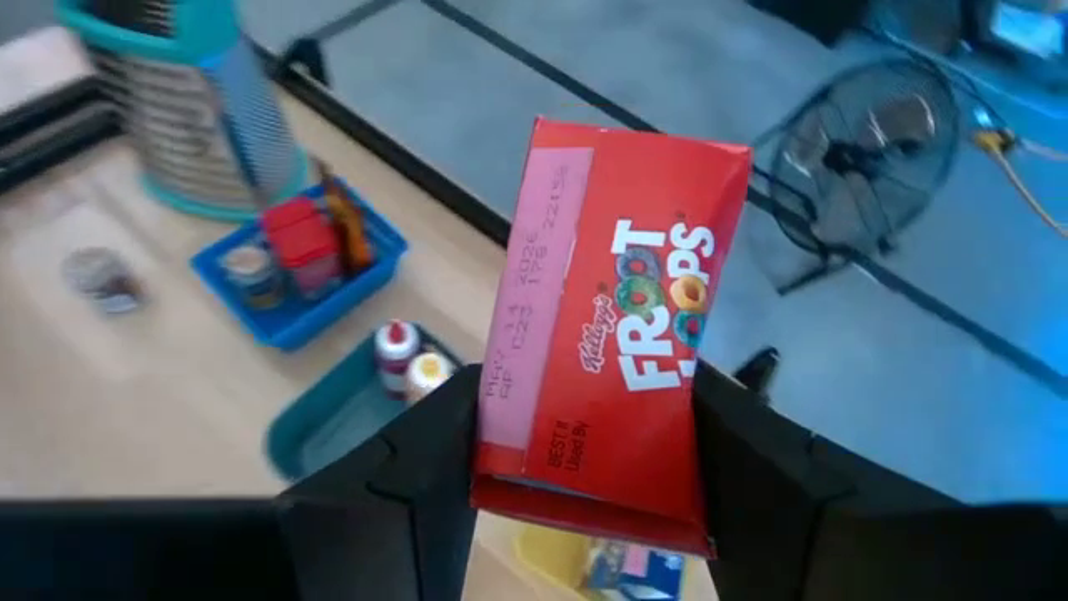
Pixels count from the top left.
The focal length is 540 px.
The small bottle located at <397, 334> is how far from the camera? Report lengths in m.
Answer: approx. 0.409 m
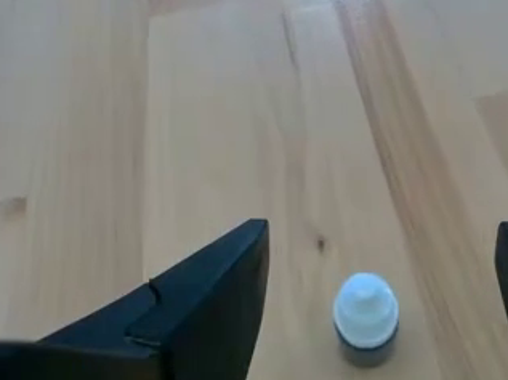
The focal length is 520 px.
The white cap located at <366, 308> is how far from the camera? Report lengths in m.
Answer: approx. 0.132 m
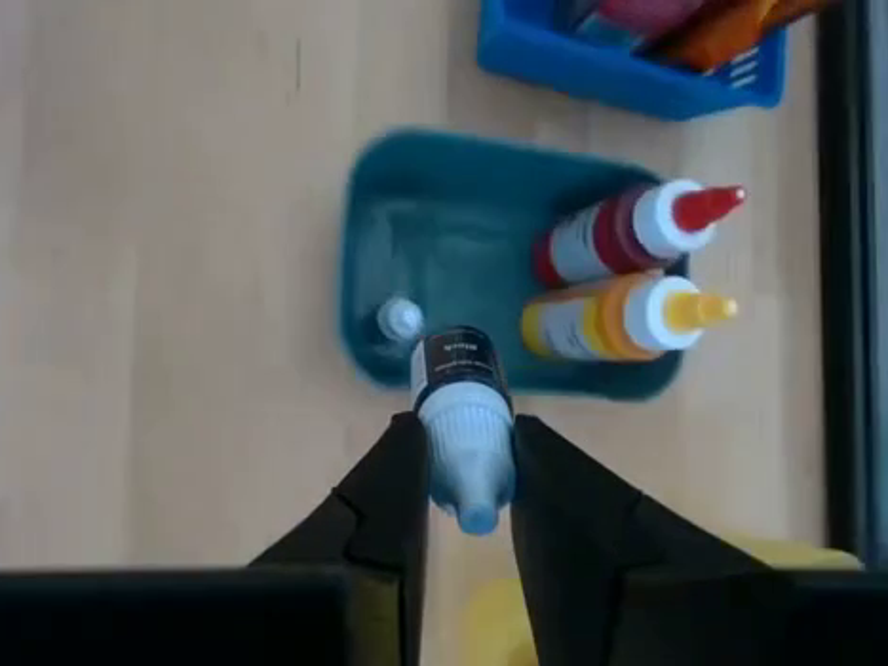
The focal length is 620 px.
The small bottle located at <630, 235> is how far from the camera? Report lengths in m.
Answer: approx. 0.245 m
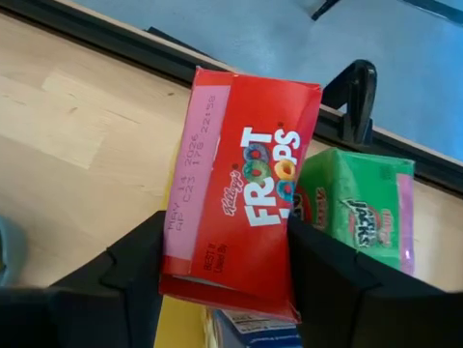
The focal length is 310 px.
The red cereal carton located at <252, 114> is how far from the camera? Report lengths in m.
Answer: approx. 0.095 m
